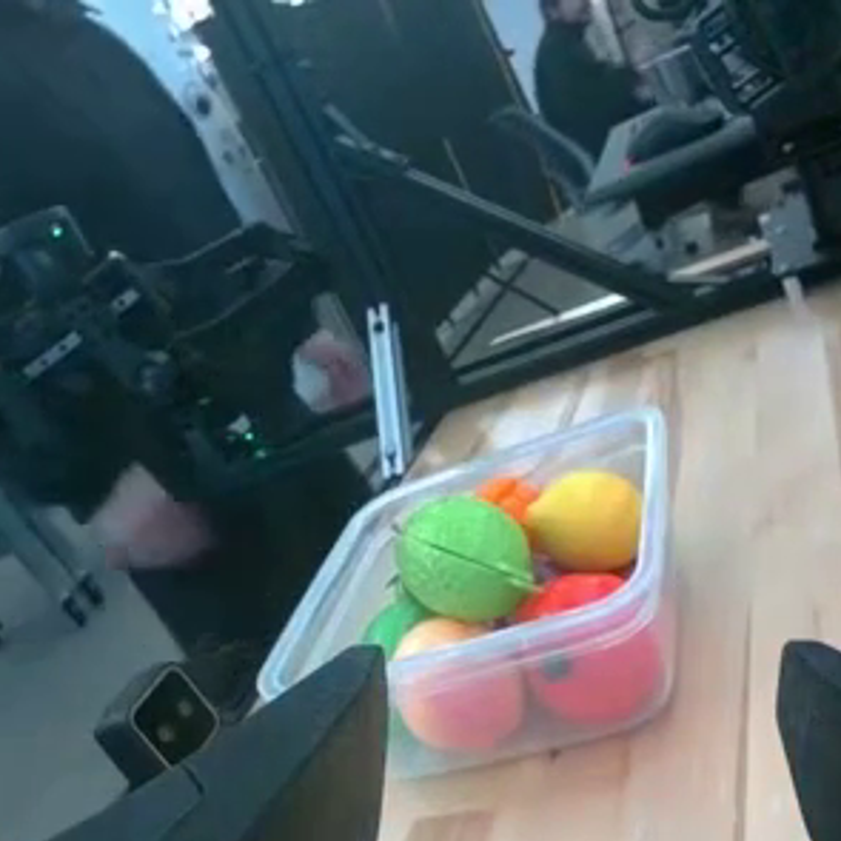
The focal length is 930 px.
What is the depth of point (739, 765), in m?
0.32
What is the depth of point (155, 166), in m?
0.82
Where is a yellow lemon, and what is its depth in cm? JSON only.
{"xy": [585, 511], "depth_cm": 38.2}
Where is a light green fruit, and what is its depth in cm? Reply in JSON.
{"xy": [466, 554], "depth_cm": 36.1}
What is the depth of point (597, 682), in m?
0.33
